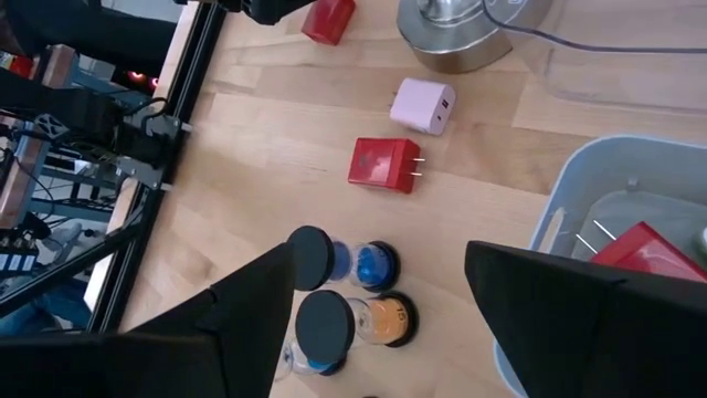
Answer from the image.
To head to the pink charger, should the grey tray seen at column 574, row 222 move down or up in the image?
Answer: Up.
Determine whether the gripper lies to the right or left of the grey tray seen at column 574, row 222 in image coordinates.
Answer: Left.
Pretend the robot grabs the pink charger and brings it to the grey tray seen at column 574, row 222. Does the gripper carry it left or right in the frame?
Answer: Right.
